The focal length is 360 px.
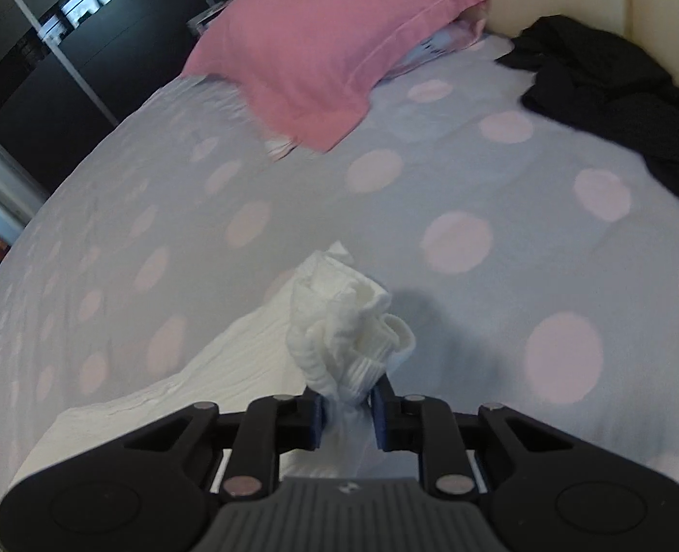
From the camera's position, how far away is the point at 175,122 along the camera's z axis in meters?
0.83

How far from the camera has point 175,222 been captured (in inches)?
21.61

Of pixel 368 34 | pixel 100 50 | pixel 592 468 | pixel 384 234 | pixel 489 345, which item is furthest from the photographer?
pixel 100 50

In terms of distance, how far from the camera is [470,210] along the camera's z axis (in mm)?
350

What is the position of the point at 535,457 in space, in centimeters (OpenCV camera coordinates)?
(3.9, 3.6, 5.8)

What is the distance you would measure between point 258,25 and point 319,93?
255 mm

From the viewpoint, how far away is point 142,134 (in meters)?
0.91

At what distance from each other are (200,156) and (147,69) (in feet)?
5.66

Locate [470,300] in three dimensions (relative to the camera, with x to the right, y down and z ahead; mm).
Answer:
(114, 20, 300)

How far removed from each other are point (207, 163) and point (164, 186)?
10.8 cm

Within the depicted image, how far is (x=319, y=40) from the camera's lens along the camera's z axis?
49.7 cm

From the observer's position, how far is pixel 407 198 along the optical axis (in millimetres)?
390

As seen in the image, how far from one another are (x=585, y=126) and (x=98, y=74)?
93.11 inches

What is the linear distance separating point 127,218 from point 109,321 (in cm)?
25.4

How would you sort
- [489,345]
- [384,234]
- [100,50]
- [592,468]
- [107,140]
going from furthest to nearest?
[100,50] > [107,140] > [384,234] > [489,345] > [592,468]

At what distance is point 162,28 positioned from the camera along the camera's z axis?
159.0 centimetres

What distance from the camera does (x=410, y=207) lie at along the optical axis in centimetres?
38.2

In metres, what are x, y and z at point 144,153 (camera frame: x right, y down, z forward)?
(-0.505, -0.322, 0.803)

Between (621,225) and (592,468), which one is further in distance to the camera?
(621,225)

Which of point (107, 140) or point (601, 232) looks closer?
point (601, 232)

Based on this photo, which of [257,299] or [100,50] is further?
[100,50]

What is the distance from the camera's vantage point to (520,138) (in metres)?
0.38

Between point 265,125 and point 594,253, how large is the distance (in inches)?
21.06
